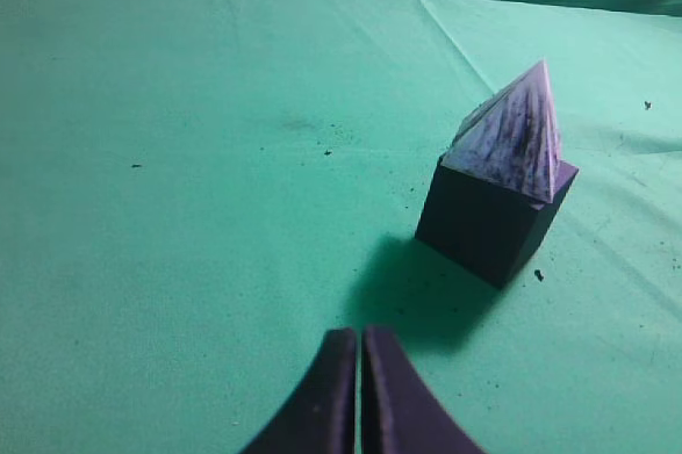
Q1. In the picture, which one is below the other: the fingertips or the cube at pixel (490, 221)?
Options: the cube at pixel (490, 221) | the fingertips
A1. the fingertips

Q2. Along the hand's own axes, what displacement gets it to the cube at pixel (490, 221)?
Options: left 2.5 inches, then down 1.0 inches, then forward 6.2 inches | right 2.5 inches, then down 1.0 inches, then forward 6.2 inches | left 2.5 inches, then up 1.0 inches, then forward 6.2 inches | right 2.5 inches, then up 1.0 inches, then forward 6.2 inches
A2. right 2.5 inches, then down 1.0 inches, then forward 6.2 inches

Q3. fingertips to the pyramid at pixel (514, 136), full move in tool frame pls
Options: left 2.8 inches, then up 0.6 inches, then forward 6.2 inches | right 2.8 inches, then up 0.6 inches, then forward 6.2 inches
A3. right 2.8 inches, then up 0.6 inches, then forward 6.2 inches

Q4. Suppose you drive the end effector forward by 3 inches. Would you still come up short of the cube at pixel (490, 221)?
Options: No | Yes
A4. Yes

